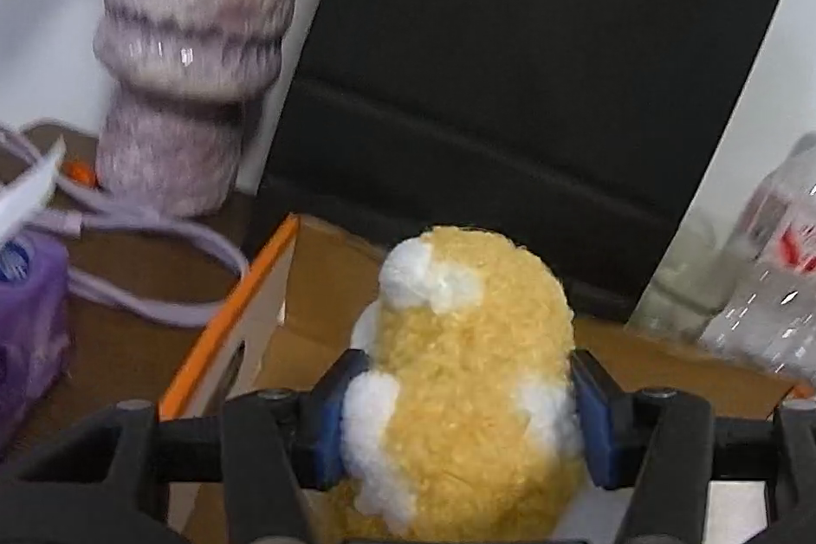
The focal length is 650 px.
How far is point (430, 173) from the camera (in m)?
0.393
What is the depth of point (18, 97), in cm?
49.3
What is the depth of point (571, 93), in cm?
37.5
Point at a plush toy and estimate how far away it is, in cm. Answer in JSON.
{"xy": [457, 428], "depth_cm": 11.9}
